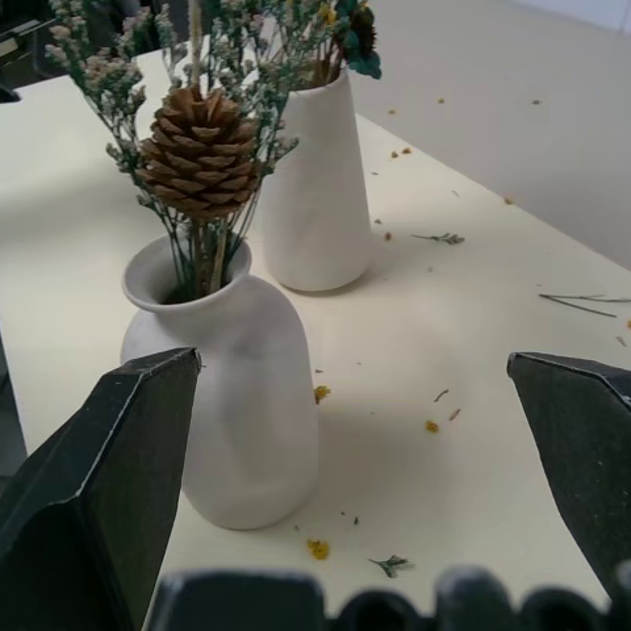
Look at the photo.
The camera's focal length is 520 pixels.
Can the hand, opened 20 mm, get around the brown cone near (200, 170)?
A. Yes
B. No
B
